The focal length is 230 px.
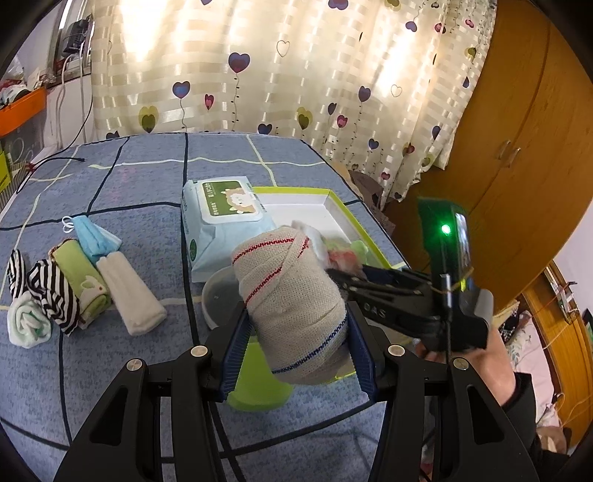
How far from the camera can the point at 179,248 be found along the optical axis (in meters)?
0.255

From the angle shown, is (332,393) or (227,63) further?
(227,63)

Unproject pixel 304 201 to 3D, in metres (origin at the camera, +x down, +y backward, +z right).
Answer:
(-0.082, -0.388, 0.016)

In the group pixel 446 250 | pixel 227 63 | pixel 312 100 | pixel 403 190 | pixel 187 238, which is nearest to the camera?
pixel 446 250

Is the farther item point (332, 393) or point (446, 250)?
point (332, 393)

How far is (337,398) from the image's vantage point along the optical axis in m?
0.188

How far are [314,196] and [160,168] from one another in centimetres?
29.7

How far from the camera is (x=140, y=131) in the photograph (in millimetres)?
440

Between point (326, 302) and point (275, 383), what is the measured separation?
85mm

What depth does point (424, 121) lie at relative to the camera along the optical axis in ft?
2.328

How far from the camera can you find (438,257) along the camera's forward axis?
139 millimetres

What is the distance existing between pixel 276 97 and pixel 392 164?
1.932 feet

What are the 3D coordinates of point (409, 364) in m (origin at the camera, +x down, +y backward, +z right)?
(0.041, -0.066, 0.041)

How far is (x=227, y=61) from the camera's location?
0.448 metres

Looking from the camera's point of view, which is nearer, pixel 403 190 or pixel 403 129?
pixel 403 129

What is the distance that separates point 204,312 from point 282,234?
3.92 inches

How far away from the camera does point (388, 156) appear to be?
868mm

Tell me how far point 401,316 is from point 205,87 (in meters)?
0.653

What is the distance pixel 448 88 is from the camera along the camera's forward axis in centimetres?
57.7

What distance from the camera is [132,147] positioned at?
1.246 feet

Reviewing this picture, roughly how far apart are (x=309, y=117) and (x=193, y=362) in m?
0.749

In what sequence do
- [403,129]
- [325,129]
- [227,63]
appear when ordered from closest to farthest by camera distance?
[227,63], [325,129], [403,129]

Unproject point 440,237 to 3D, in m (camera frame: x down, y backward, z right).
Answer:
(-0.008, -0.137, 0.102)
